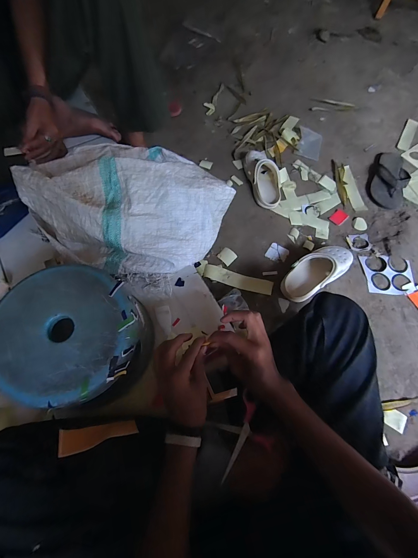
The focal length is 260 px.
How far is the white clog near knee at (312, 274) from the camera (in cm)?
72.6
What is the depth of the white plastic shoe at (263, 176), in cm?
90.5
